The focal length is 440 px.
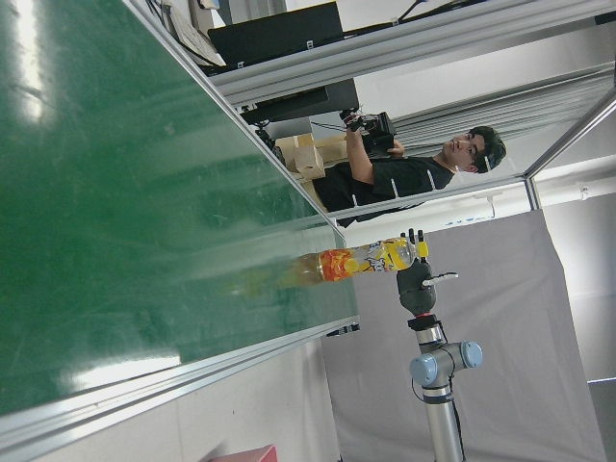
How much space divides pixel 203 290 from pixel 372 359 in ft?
4.827

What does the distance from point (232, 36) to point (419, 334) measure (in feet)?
3.186

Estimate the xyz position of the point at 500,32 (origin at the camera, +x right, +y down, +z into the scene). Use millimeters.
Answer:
(282, -293, 653)

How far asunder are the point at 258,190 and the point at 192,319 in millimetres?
271

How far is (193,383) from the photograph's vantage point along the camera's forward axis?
0.295 m

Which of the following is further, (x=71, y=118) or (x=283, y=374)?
(x=283, y=374)

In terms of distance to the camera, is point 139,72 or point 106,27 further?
point 139,72

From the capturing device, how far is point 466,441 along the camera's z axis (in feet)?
5.189

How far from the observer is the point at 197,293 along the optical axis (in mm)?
324

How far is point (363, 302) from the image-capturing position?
1736 mm

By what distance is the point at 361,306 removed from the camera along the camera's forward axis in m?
1.735

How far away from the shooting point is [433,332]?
1309 mm

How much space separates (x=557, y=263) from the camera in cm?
161.3

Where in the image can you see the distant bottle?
(361, 260)

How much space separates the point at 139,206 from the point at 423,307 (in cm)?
117.9

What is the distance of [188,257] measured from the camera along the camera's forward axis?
318mm

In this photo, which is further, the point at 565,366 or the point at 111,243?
the point at 565,366

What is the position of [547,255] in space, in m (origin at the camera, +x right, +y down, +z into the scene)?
(0.870, 0.090, 1.623)
